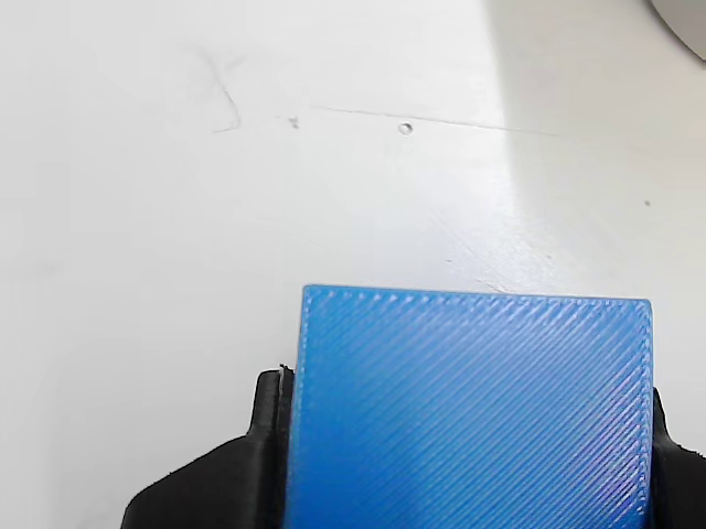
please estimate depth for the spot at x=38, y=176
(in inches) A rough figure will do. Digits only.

6

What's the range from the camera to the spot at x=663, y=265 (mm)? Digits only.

149

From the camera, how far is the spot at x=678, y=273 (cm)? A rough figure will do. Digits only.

15

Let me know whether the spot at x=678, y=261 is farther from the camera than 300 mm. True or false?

false

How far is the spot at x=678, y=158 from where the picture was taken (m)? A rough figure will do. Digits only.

0.16

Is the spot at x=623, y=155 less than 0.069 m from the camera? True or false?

false

